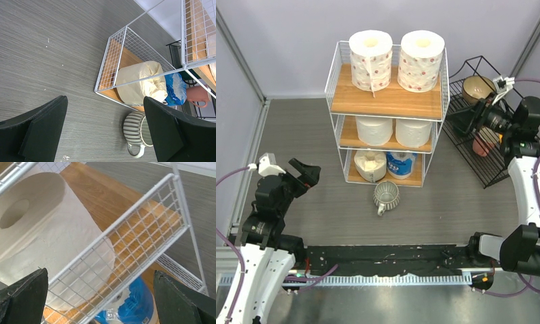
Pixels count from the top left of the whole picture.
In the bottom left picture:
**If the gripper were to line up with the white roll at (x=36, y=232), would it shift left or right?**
Left, no doubt.

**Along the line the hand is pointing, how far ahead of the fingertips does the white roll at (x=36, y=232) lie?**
It's 1.5 in.

